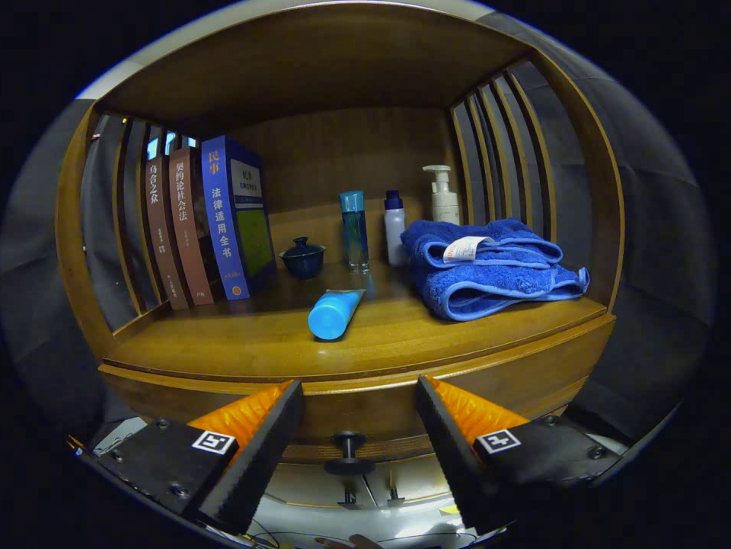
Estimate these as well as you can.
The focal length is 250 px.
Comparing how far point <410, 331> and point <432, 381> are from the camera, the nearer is point <432, 381>.
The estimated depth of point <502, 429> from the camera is 0.071 m.
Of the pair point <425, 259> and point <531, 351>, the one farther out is point <425, 259>.
